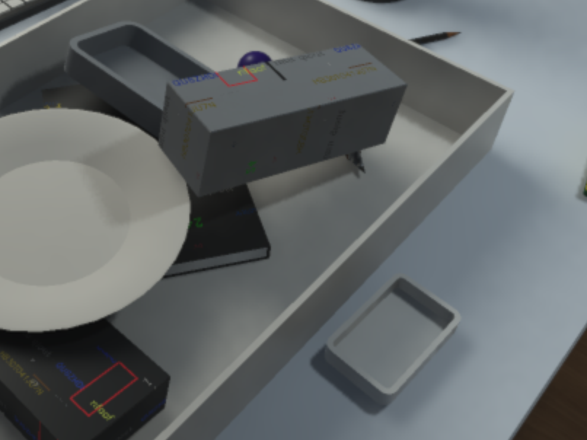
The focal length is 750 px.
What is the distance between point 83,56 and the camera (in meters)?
0.67

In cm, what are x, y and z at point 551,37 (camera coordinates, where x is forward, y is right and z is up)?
(90.3, 29.7, 21.4)

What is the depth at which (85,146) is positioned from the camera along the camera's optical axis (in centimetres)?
63.4

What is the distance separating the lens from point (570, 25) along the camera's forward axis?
922 millimetres

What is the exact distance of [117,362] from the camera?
0.52 metres

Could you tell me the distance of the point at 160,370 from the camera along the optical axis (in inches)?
20.69

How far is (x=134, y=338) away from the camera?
58.1cm

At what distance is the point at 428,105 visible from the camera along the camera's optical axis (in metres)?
0.78

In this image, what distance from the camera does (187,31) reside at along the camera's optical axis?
0.85 m

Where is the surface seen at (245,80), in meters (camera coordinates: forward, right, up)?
(0.611, -0.039, 0.115)

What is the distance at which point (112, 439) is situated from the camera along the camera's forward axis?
0.50 meters
